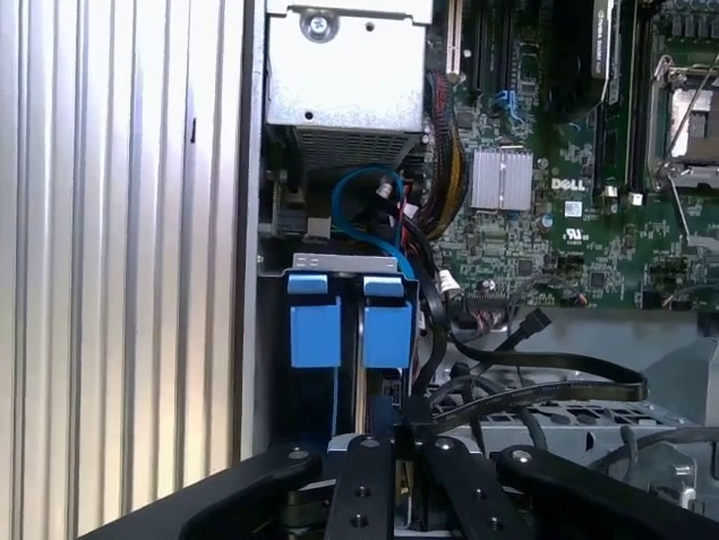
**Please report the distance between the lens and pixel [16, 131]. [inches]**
12.7

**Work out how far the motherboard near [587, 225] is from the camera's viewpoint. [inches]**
13.2

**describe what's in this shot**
An opened Dell computer with a green motherboard, a metal power supply box, blue tabs and loose cables, next to a ridged metallic panel, with a black gripper at the bottom.

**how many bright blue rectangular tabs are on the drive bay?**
There are two large blue rectangular tabs.

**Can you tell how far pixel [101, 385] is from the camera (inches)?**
13.0

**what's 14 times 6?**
84

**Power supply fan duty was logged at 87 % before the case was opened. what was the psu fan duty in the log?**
It was logged at 87 %.

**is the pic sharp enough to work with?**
Yes, it's a bit soft and grainy but the main parts are clear enough to make out.

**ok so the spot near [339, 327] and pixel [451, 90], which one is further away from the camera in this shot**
pixel [451, 90]

